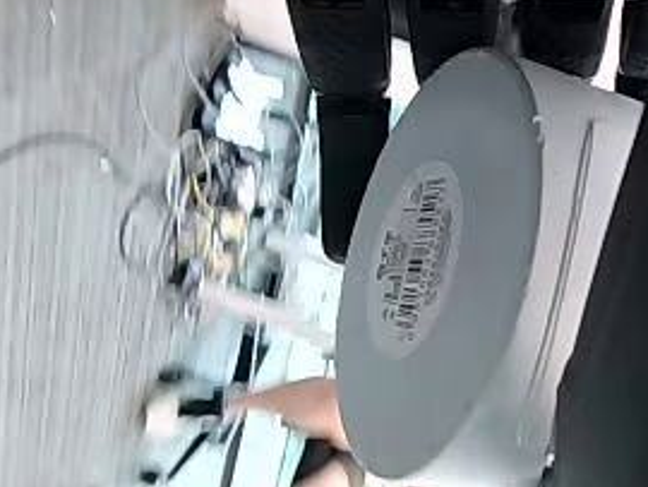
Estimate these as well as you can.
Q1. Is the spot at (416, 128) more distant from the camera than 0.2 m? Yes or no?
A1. No

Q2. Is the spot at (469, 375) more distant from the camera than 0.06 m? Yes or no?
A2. Yes

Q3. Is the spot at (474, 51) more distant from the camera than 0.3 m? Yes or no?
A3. No

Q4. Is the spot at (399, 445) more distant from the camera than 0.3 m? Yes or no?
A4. No

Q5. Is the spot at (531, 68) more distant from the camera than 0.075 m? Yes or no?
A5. Yes

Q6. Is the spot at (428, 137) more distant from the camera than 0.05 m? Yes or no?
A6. Yes

